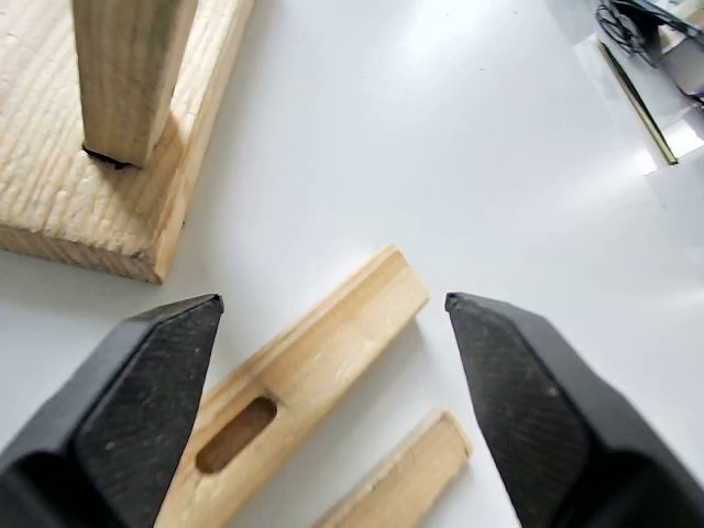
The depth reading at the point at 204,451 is 9.6 cm.
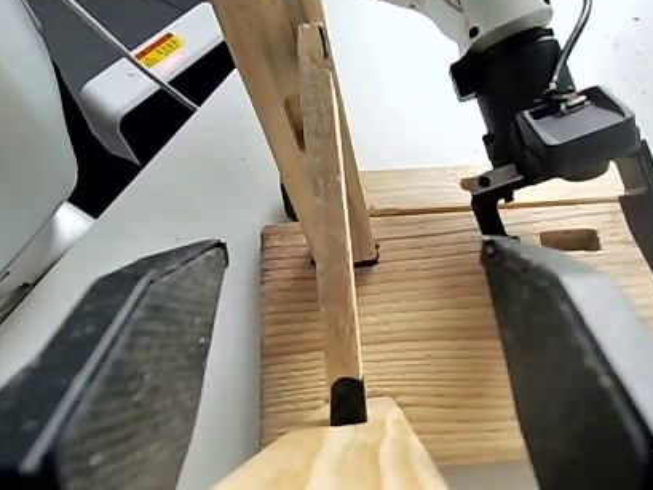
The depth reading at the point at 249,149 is 34.8 cm.
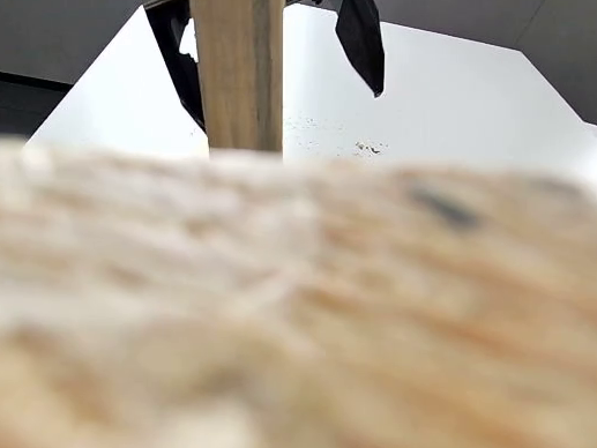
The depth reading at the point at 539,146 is 48.9 cm.
